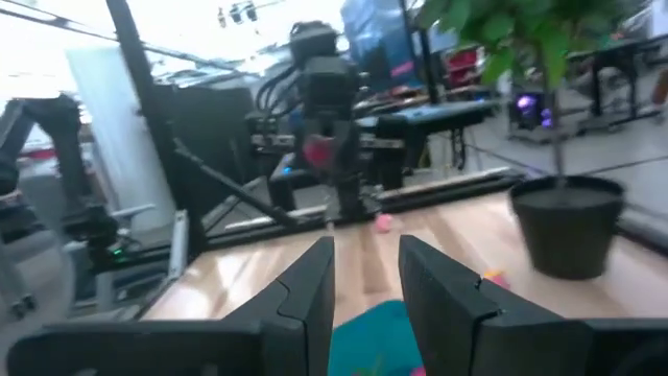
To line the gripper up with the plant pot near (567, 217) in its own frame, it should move 243 millimetres to the right and 102 millimetres down.
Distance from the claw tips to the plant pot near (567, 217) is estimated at 355 millimetres.
